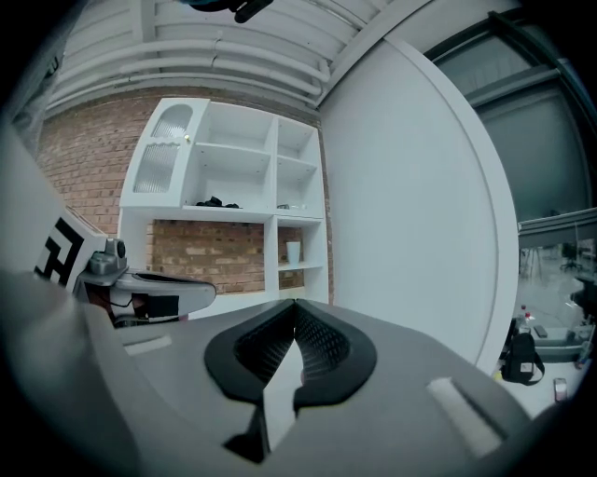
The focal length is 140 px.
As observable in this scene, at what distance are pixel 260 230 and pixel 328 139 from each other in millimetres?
1109

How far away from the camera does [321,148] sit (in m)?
1.285

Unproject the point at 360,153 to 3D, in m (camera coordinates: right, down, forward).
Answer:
(0.454, -0.591, 0.897)

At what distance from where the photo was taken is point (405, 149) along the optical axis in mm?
609

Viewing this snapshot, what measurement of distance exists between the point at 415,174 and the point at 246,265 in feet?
3.639

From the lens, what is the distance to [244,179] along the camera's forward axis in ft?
2.720

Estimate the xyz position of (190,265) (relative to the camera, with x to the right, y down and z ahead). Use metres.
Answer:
(-0.636, 0.184, 0.705)

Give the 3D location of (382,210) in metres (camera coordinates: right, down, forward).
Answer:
(0.514, -0.146, 0.774)

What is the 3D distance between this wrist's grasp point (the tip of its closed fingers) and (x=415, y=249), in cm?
78.0

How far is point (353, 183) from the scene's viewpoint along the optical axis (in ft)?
3.214

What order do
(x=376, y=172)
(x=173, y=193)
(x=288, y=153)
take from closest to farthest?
(x=173, y=193) → (x=376, y=172) → (x=288, y=153)

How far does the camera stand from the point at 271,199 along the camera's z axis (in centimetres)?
65.3

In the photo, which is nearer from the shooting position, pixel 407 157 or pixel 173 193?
pixel 173 193

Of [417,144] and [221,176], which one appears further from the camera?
[221,176]

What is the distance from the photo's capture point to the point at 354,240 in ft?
3.190

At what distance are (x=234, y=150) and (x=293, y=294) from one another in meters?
0.903

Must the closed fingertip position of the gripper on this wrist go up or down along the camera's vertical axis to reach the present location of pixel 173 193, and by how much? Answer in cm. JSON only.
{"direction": "up", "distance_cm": 21.6}

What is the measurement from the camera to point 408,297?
0.608 meters

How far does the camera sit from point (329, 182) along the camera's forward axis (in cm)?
121.9

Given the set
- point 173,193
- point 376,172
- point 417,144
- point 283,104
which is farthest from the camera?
point 283,104

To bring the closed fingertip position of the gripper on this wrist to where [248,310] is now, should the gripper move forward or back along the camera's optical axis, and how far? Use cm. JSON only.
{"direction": "back", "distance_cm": 2.1}

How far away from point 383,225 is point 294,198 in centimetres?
61.3

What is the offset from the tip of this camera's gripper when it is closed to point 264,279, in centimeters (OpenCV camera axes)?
(-21.8, 25.4, 79.1)

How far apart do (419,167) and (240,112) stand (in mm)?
1048

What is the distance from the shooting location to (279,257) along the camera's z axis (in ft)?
3.153

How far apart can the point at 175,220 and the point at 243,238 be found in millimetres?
440

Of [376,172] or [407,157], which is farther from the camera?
[376,172]
